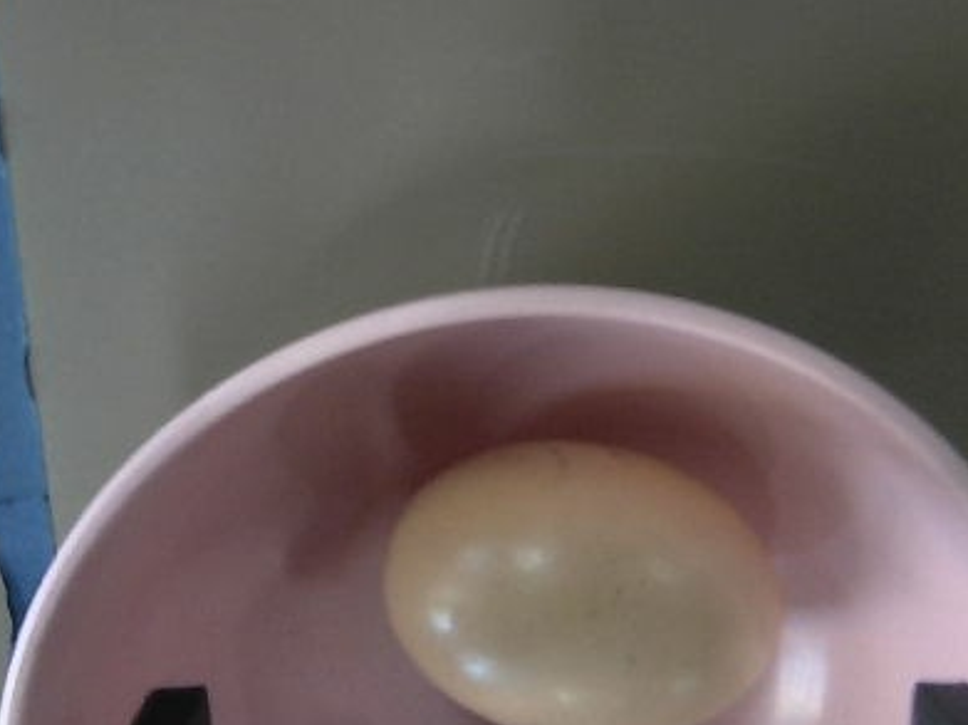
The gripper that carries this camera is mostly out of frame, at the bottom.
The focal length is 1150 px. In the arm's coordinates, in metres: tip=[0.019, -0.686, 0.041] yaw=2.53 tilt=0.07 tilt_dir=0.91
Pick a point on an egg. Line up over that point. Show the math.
Egg: at (575, 587)
Spot straight below the gripper: (552, 708)
Offset right in the picture ≈ 0.003 m
Offset up in the picture ≈ 0.018 m
Picture right, in the arm's axes = (cos(yaw), sin(yaw)) = (cos(2.53), sin(2.53)) = (-0.819, 0.574)
Picture up, in the arm's axes = (-sin(yaw), cos(yaw)) = (-0.574, -0.819)
Move = offset right · picture right + offset up · picture up = 0.003 · (-0.819, 0.574) + 0.018 · (-0.574, -0.819) = (-0.013, -0.013) m
Goal = tip + move = (0.019, -0.686) + (-0.013, -0.013) = (0.006, -0.699) m
Distance to move = √((-0.013)² + (-0.013)²) = 0.018 m
Already lined up (within 0.02 m)? 0.018 < 0.02, so yes
